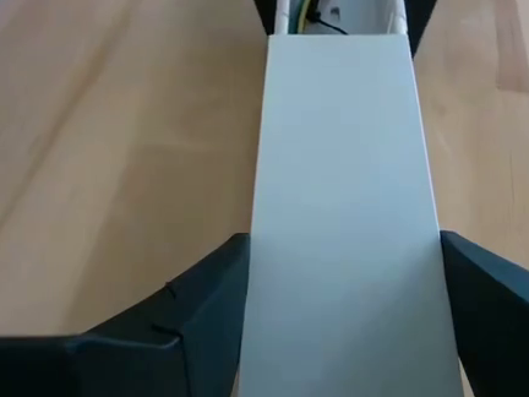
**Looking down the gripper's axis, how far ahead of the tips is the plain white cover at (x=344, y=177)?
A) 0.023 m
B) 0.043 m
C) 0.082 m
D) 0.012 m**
D)

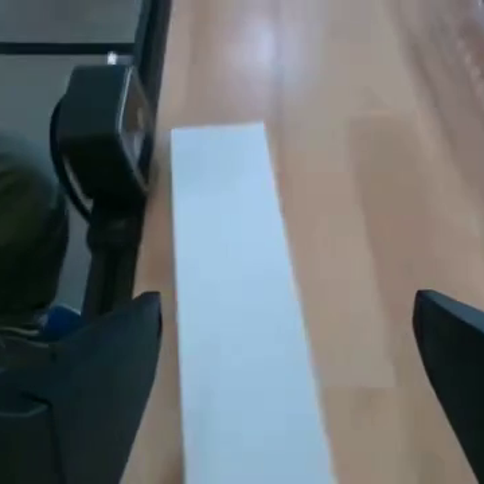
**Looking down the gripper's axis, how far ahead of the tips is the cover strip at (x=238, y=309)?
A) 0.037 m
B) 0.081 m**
B)

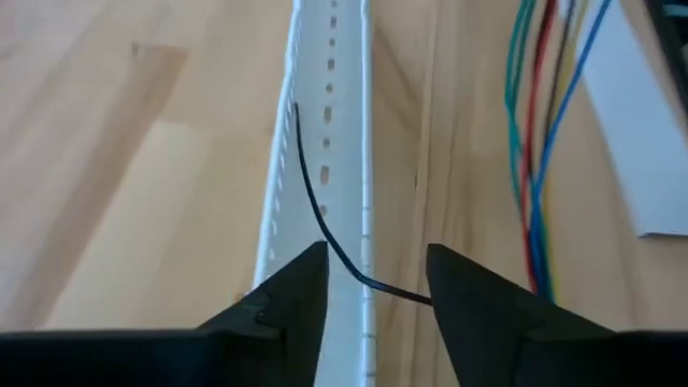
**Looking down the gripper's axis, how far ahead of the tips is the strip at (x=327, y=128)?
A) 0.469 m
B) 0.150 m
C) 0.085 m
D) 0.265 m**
B)

